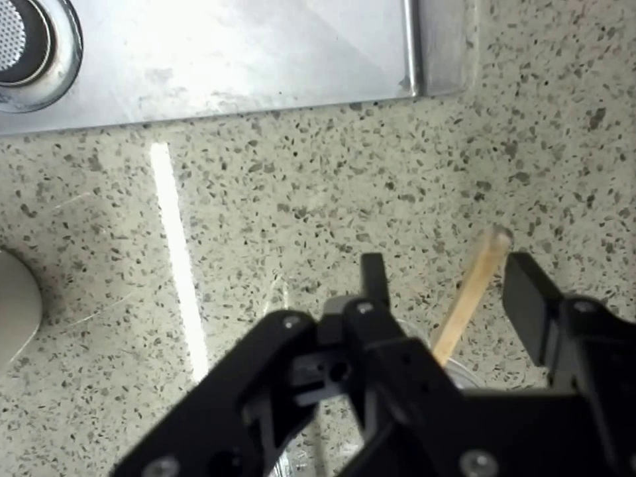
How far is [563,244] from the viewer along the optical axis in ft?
0.802

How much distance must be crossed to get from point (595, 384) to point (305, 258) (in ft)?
0.586

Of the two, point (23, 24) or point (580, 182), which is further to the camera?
point (23, 24)

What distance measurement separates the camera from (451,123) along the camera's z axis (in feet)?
0.770

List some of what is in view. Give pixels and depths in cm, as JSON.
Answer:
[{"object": "chopstick", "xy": [470, 298], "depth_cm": 14.2}]

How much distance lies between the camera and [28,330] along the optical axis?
255 mm

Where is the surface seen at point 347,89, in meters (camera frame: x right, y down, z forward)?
(0.023, -0.116, 0.376)

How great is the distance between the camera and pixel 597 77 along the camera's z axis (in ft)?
0.737

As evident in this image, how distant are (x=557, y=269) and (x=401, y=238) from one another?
85 mm

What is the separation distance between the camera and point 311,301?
26.0cm

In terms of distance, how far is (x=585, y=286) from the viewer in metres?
0.249

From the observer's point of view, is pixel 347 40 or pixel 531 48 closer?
pixel 531 48

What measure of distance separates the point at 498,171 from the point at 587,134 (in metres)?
0.047

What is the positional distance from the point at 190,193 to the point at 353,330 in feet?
0.518

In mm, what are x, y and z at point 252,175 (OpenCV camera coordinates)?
(-32, -31, 247)

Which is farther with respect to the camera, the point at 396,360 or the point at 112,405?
the point at 112,405

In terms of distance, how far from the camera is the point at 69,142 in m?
0.249

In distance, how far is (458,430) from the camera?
0.074 m
